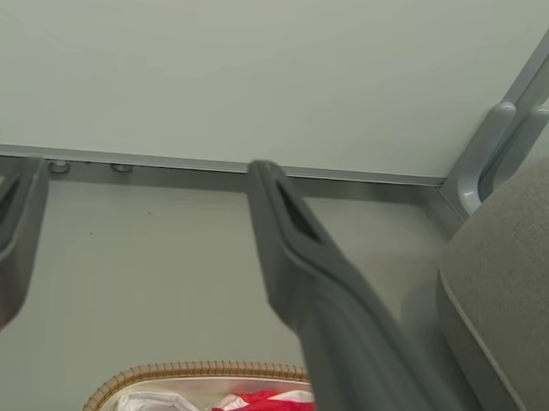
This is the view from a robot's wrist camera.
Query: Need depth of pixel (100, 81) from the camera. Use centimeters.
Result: 60.8 centimetres.
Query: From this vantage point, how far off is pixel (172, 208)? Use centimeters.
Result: 77.0 centimetres.
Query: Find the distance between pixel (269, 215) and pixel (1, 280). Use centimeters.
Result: 4.7 centimetres.
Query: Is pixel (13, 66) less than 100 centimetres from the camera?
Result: Yes.
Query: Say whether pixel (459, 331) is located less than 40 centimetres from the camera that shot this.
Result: No.
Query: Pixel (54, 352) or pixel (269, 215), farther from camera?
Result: Pixel (54, 352).
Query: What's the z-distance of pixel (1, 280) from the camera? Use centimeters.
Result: 7.0 centimetres.
